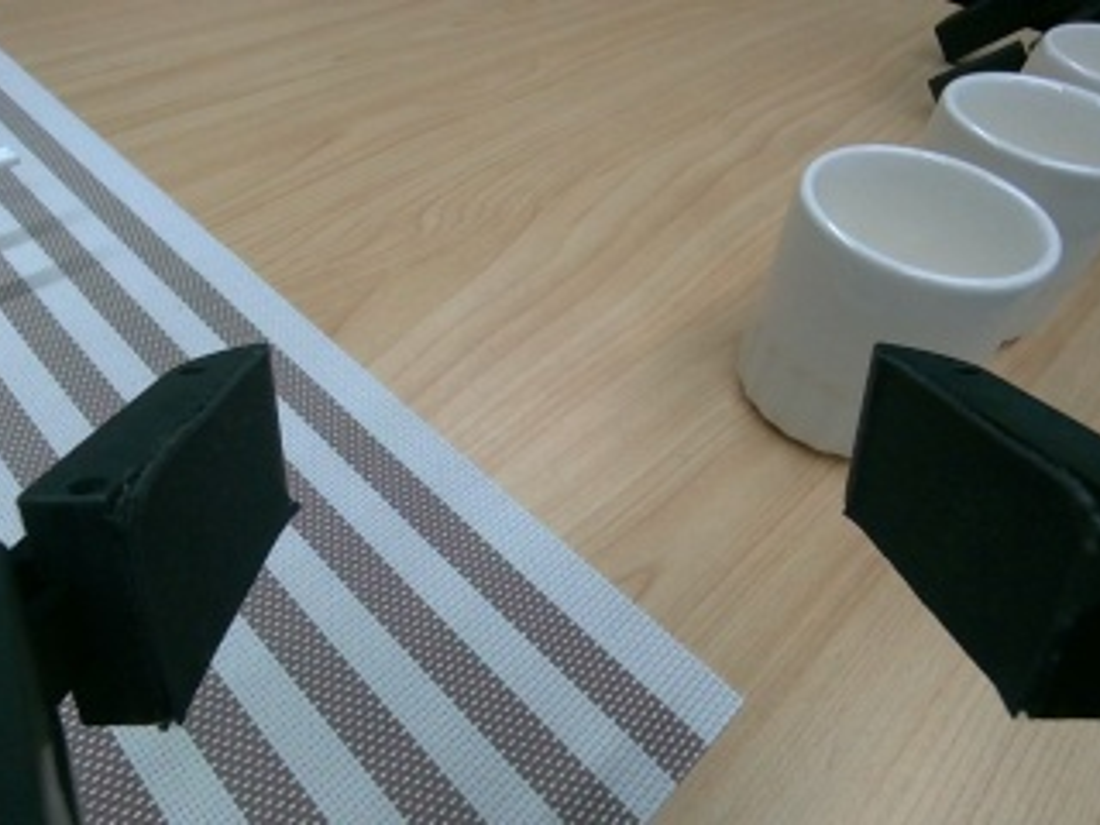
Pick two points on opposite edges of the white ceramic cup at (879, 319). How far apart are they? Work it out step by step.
Physical size: about 8.7 cm
Endpoints: (815, 448), (958, 162)
Size in pixels = sqrt((958 - 815)^2 + (448 - 162)^2) = 320 px
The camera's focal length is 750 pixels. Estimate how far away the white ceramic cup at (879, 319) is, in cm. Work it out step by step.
Distance from the camera = focal length * physical size / size in pixels = 750 * 8.7 / 320 = 20.4 cm
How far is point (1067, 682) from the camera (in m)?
0.07
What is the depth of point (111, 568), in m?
0.07
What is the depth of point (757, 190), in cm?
31.7
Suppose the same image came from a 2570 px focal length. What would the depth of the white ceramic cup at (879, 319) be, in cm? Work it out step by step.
Distance from the camera = focal length * physical size / size in pixels = 2570 * 8.7 / 320 = 69.9 cm
